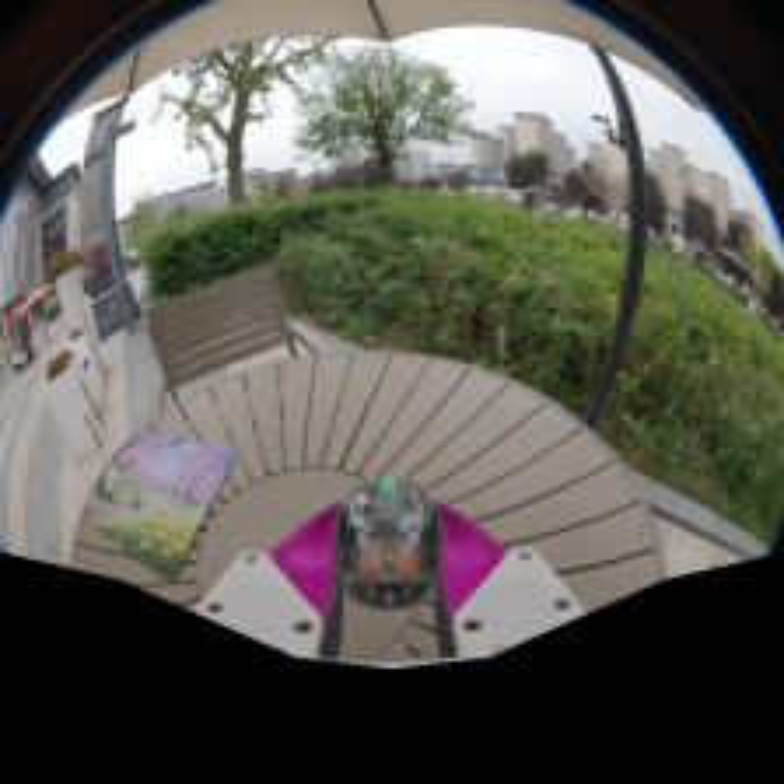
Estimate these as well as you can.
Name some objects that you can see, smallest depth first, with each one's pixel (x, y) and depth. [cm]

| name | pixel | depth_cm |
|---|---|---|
| brown slatted bench | [495, 449] | 38.1 |
| brown slatted bench | [229, 320] | 92.3 |

